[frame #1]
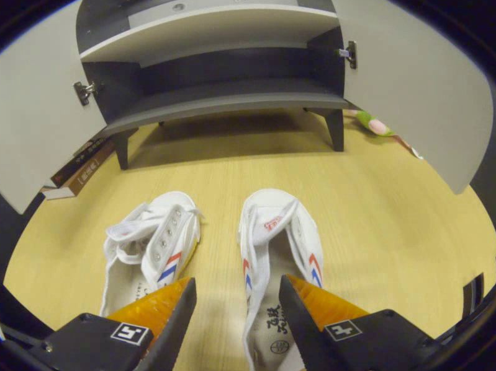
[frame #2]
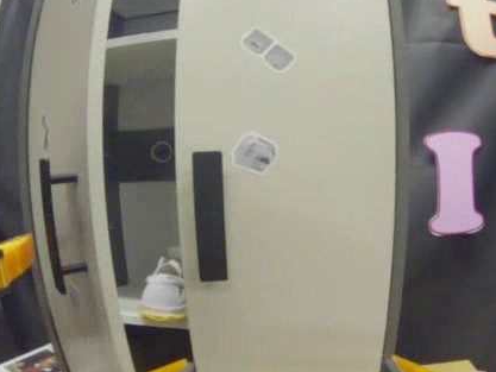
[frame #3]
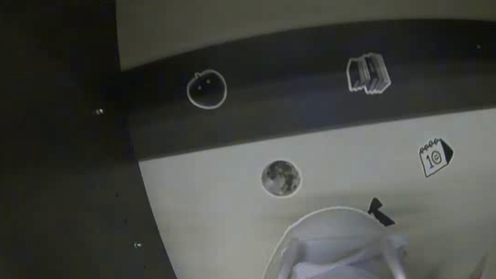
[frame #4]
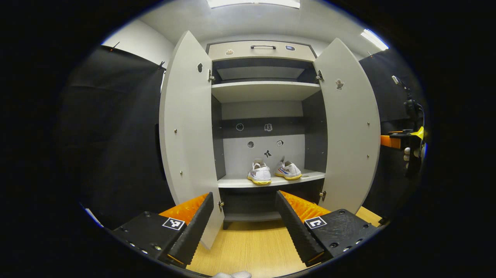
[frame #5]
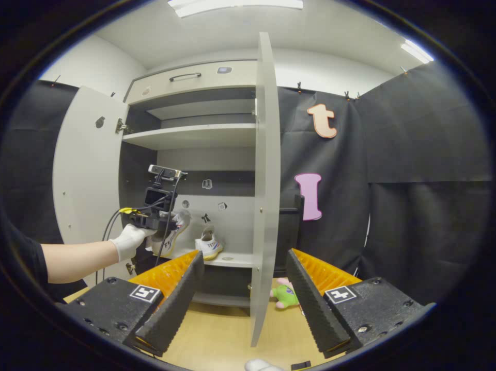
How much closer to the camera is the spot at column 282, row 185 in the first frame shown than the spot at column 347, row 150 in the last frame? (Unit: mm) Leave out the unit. 610
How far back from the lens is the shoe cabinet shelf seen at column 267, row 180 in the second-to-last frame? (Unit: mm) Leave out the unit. 406
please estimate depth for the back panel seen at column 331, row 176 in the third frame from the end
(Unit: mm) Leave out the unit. 281
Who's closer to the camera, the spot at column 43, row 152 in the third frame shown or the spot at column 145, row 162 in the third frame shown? spot at column 43, row 152 in the third frame shown
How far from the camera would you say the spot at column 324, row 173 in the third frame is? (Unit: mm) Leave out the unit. 282
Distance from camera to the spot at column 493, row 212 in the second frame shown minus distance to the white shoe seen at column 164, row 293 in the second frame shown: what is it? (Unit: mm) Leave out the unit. 406
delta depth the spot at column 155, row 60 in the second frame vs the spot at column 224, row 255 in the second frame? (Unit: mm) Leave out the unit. 207
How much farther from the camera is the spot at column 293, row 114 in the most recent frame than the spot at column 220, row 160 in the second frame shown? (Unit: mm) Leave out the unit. 568
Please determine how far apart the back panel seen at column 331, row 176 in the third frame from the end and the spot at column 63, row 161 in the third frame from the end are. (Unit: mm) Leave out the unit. 246
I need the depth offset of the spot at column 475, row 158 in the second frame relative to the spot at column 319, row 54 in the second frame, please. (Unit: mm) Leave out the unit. 497
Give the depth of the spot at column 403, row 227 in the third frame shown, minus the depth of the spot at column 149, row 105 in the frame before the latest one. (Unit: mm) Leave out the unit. -415
